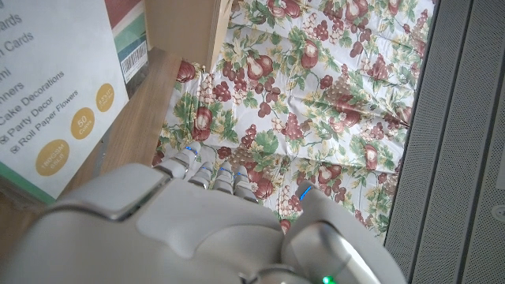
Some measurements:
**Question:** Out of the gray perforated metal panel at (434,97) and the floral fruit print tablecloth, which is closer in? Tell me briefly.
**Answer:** The floral fruit print tablecloth, I think.

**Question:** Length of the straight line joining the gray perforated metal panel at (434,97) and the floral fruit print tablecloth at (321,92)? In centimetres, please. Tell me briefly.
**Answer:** ~108.0 centimetres

